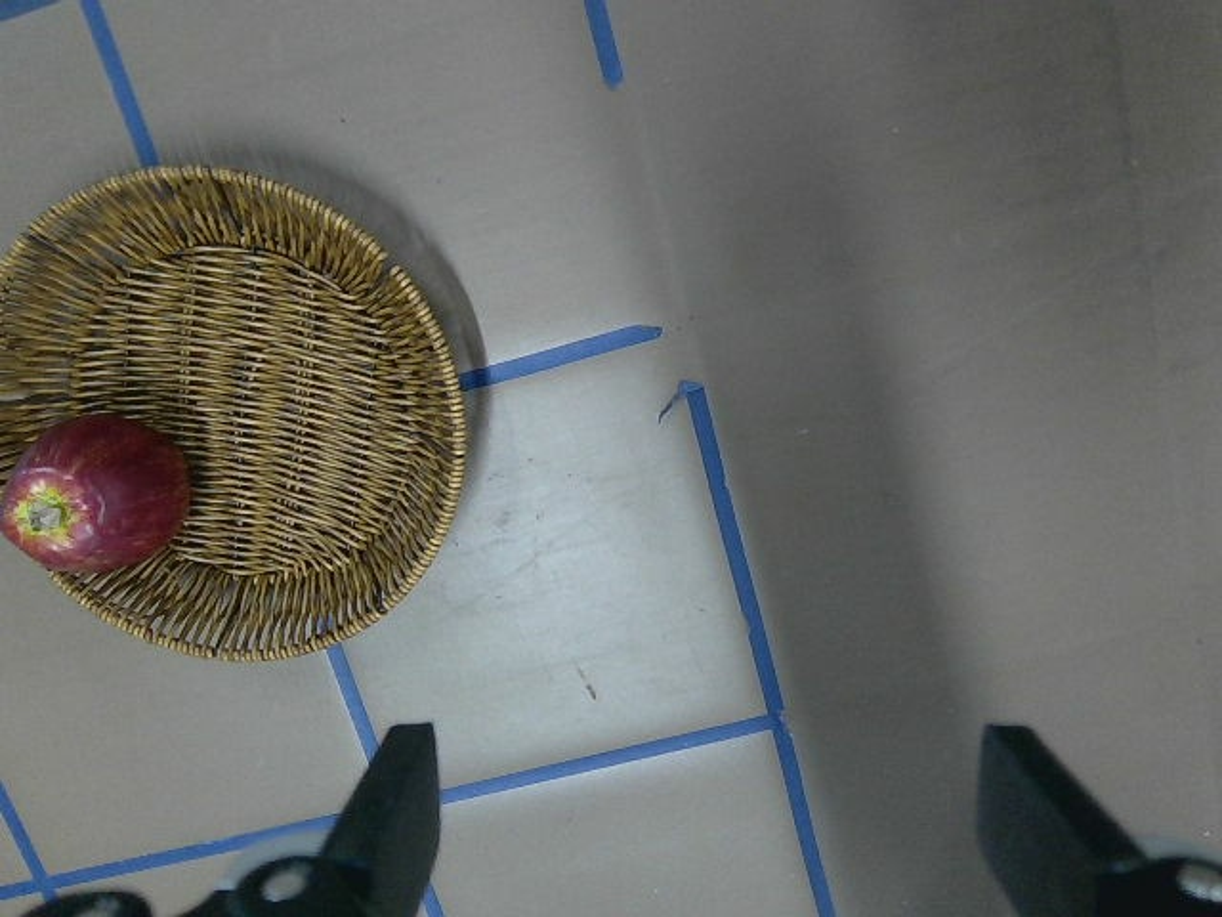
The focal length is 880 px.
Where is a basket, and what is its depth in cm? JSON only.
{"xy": [205, 304], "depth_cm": 45.0}
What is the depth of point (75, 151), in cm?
44.3
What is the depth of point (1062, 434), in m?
0.467
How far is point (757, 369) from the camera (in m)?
0.462
